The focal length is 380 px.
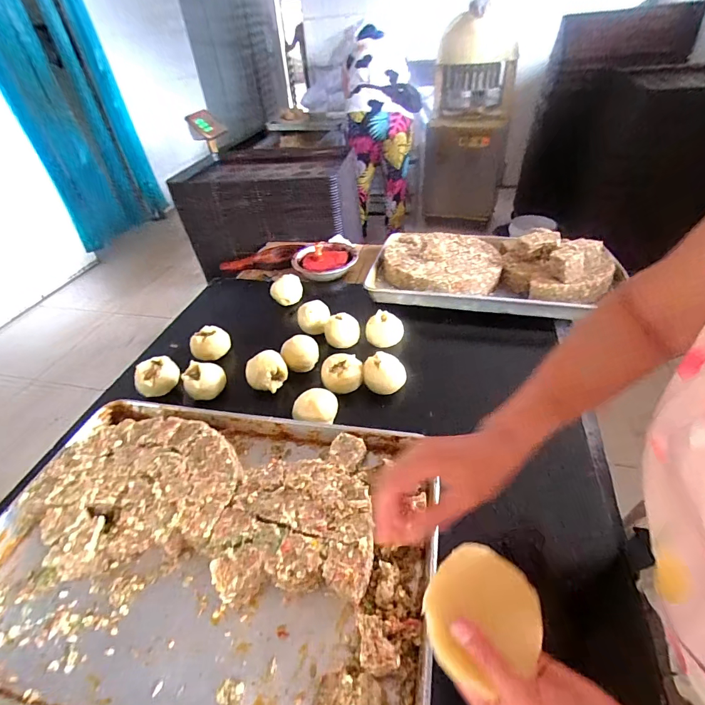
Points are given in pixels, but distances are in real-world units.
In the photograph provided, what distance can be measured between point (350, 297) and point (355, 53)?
2075mm

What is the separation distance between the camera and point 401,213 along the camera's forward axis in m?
2.778

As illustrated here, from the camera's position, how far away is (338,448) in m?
0.581

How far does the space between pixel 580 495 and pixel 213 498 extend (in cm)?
53.5

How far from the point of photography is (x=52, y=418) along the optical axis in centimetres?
182.6

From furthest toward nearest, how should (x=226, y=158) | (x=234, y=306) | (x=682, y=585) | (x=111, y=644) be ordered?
(x=226, y=158) → (x=234, y=306) → (x=111, y=644) → (x=682, y=585)

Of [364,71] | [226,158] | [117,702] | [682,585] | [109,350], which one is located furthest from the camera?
[364,71]

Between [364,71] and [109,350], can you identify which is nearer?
[109,350]

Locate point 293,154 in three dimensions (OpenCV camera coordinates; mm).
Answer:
(-229, -774, 1498)

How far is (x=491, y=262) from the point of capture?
998mm

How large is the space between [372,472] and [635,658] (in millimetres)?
367

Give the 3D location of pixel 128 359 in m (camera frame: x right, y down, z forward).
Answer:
(-1.122, 0.033, 1.916)

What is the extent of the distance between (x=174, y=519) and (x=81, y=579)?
0.497 feet

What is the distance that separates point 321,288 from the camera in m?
1.047

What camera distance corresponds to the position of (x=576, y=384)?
14.80 inches

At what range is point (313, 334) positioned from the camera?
2.915 feet

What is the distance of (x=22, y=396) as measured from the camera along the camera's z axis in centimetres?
198.6

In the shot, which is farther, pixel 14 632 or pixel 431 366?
pixel 431 366

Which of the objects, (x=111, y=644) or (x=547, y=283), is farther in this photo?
(x=547, y=283)

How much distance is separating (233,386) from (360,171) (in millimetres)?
2061

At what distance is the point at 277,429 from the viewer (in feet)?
2.117

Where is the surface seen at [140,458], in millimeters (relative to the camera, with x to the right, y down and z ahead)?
(-325, 163, 586)

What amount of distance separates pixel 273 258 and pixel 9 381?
6.122ft
